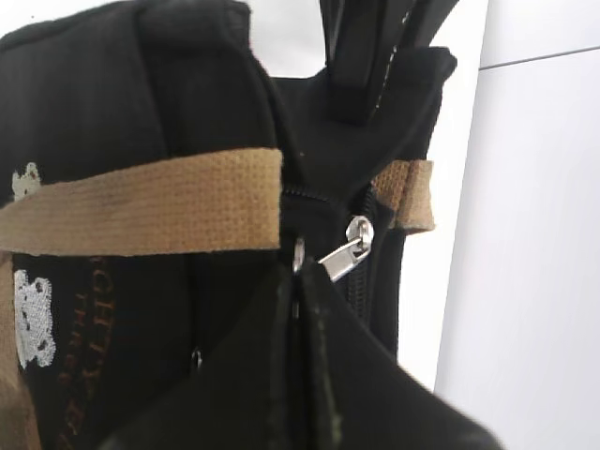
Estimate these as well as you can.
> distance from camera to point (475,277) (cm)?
51.0 cm
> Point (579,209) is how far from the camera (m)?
0.472 m
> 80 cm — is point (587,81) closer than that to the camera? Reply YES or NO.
YES
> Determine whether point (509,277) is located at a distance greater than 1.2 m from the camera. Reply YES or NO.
NO
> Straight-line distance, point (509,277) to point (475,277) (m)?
0.039 m
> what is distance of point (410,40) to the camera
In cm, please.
16.5 cm
